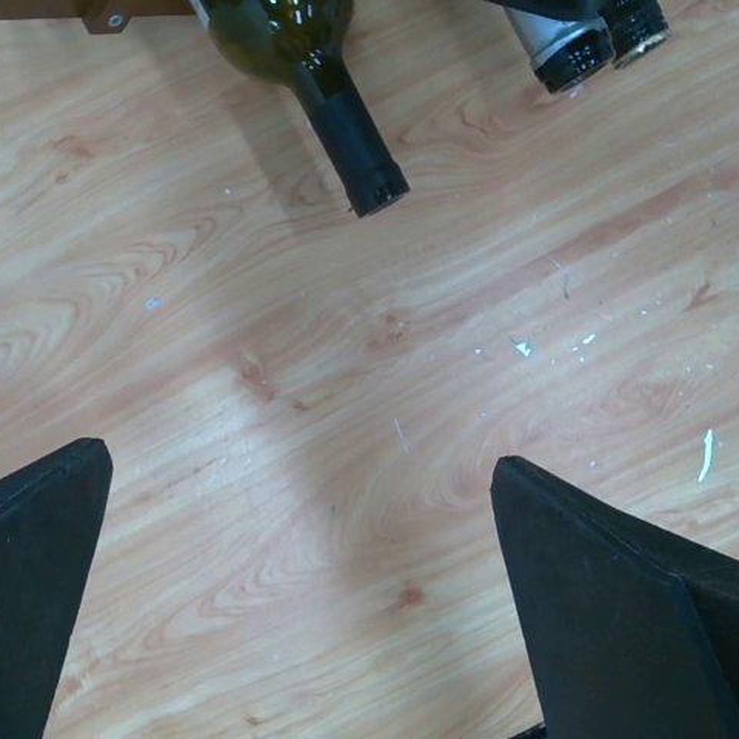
To grasp the bottle seen at (277, 37), the jaws have to slide left.
The forward distance from the fingertips along the gripper's pointing direction to the bottle seen at (277, 37) is 241 millimeters.
